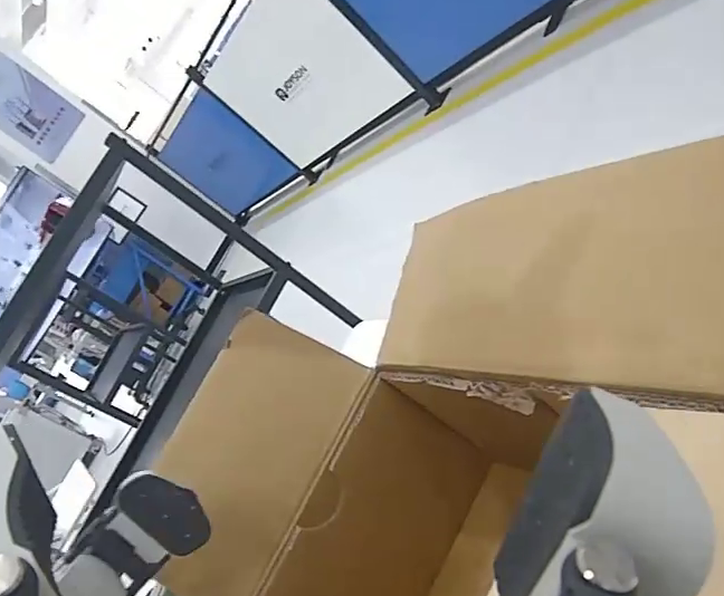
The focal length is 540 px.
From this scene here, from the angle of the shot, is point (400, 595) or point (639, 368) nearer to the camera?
point (639, 368)

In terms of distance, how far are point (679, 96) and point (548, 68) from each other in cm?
83.8

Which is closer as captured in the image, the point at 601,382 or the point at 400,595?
the point at 601,382

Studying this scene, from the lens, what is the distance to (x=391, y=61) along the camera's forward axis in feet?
9.946

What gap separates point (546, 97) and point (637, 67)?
0.403 m

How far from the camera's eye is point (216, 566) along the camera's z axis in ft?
1.214

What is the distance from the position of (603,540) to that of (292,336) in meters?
0.367

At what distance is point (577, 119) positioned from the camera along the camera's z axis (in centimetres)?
203.7

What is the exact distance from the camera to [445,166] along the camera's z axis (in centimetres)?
263.5

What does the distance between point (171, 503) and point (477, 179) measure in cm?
221.4

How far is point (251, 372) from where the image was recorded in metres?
0.417

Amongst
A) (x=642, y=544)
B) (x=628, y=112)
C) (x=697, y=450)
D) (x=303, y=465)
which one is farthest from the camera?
(x=628, y=112)

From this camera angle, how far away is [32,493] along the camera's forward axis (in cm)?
9.0

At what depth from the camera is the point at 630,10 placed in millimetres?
2184

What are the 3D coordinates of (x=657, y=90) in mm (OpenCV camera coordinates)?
(918, -638, 1792)

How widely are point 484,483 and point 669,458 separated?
0.410 metres

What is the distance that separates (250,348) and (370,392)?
0.101 meters

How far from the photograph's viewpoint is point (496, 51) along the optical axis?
115.42 inches

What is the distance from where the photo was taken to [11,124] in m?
3.250

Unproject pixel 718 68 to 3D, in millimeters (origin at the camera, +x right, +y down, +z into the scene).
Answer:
(1016, -650, 1637)

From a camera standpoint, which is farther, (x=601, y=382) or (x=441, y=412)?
(x=441, y=412)

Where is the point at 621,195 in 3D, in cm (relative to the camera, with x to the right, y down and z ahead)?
(13.0, -5.0, 28.6)

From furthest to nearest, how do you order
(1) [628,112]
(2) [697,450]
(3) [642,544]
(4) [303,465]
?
(1) [628,112] > (4) [303,465] > (2) [697,450] > (3) [642,544]
